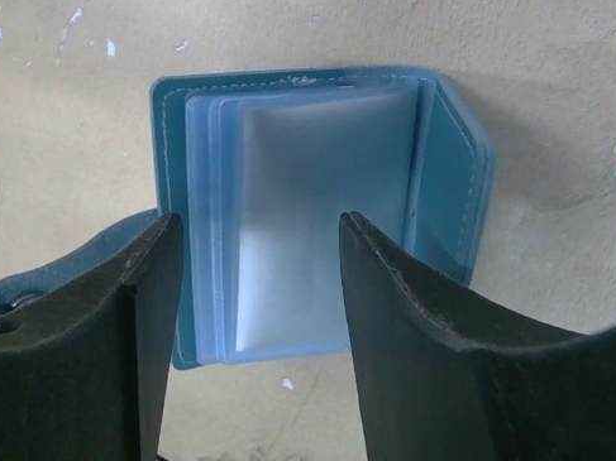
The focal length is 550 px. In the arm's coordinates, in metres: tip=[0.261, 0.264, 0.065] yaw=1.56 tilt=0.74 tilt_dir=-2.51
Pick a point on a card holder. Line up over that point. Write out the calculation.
Card holder: pixel (290, 148)
Where the gripper would land: (279, 208)
Gap right in the image ≈ 0.003 m
Gap up in the image ≈ 0.018 m
Image right, in the arm's axes = (cos(yaw), sin(yaw)) = (cos(1.56), sin(1.56)) = (0.011, 1.000)
Image up, in the arm's axes = (-sin(yaw), cos(yaw)) = (-1.000, 0.011)
Move = gap right * image right + gap up * image up = 0.003 * (0.011, 1.000) + 0.018 * (-1.000, 0.011) = (-0.018, 0.003) m
Goal = tip + move = (0.261, 0.264) + (-0.018, 0.003) = (0.243, 0.267) m
Length of the move = sqrt((-0.018)^2 + 0.003^2) = 0.018 m
Lined up already (within 0.02 m)? 0.018 < 0.02, so yes
